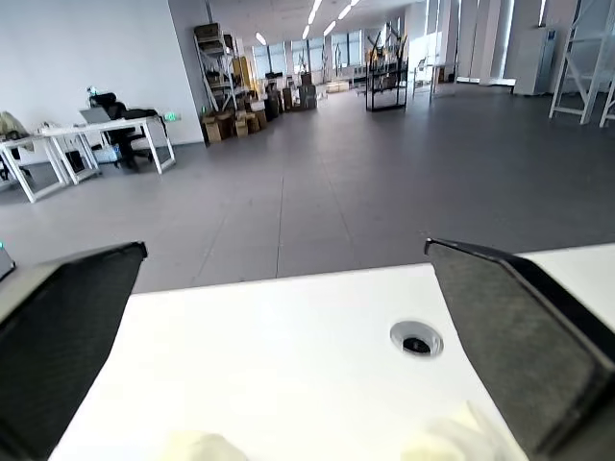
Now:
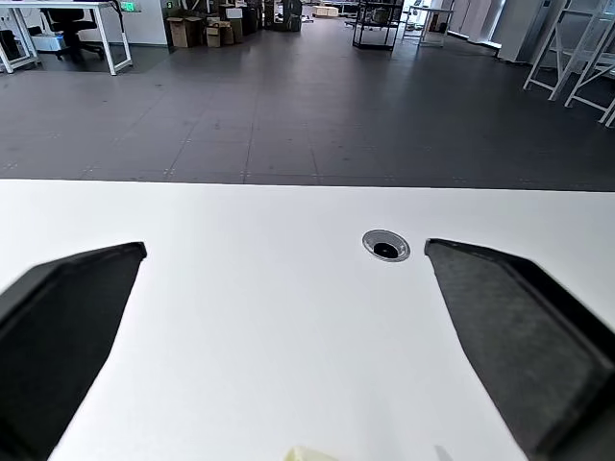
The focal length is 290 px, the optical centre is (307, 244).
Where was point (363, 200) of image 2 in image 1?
[387, 284]
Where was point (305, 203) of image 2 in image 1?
[326, 295]
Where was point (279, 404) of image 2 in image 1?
out of view
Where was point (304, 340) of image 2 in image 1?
out of view
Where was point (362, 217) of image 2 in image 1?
[388, 306]
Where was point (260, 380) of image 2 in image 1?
out of view
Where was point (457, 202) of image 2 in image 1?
hidden
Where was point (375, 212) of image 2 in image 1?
[401, 298]
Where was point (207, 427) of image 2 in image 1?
out of view
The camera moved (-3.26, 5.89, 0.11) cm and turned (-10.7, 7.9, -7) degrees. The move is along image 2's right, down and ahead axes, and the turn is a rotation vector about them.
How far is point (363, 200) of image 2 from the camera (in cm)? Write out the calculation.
Same point in image 1: (387, 284)
Lens distortion: small
With the camera's turn undone = (387, 284) rotated by (10.7, -7.9, 7) degrees = (343, 236)
Disparity in y = 236 − 200 = 36 px
Pixels from centre = 236 − 244 = -8 px
Depth = (focal length × move down − pixels from centre × move ahead) ÷ disparity = (290 × 5.89 − (-8) × 0.11) ÷ 36 = (1708.1 − (-0.88)) ÷ 36 = 1708.98 ÷ 36 = 47.5 cm
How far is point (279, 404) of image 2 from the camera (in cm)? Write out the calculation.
Same point in image 1: out of view, so can't triangulate
Depth ≈ 23.0 cm
